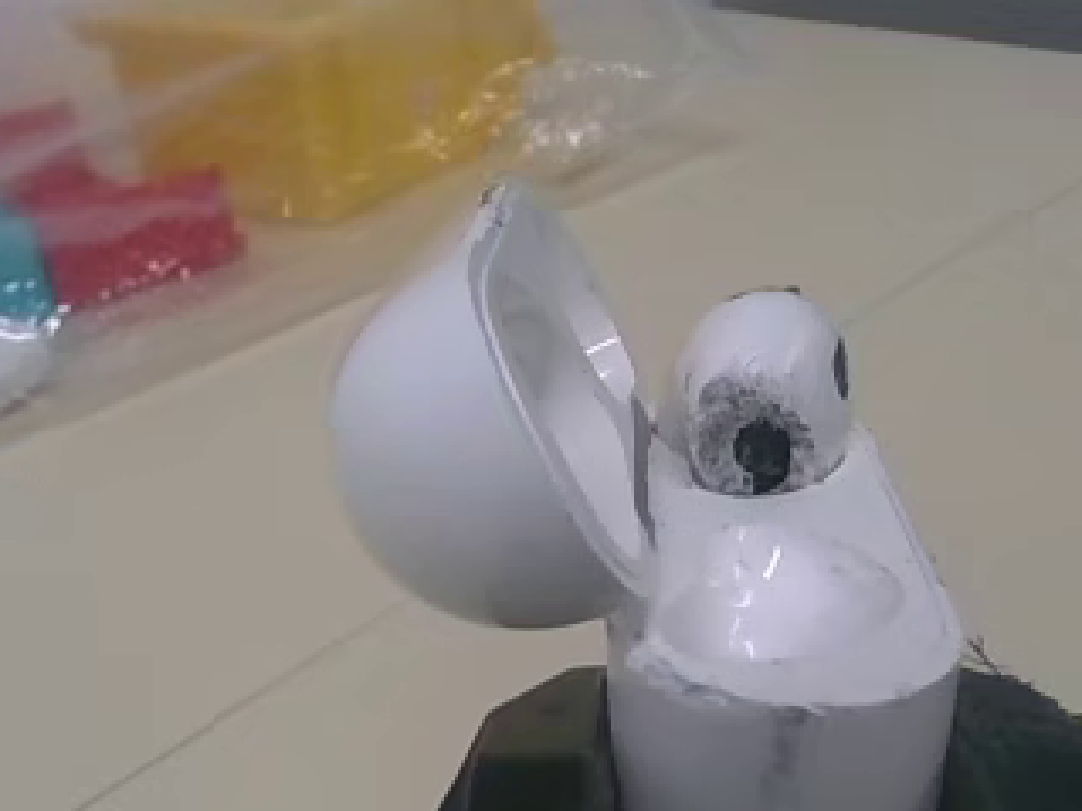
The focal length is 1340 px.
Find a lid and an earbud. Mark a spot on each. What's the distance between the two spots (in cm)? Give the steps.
Lid: at (486, 412), depth ≈ 6.8 cm
Earbud: at (758, 422), depth ≈ 7.6 cm
Gap in the image plane ≈ 1.5 cm
Depth gap = 7.6 − 6.8 = 0.8 cm
Total distance = √(gap in the image plane² + depth gap²) = √(1.5² + 0.8²) = 1.7 cm
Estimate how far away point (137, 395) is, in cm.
41.1
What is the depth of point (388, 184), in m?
0.535
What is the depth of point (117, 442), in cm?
39.0
